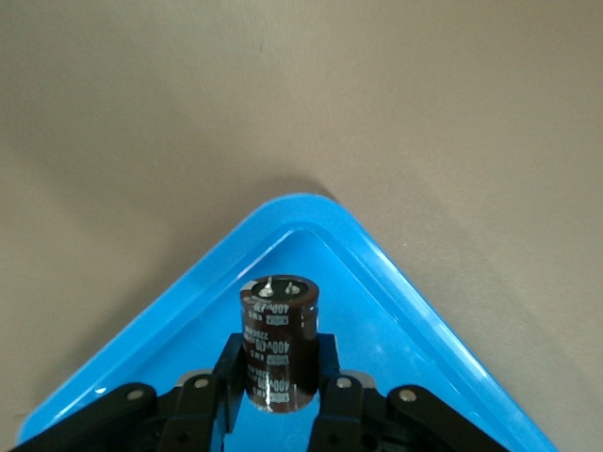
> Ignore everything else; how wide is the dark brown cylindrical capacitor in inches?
1.1
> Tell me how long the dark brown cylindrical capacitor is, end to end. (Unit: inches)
2.0
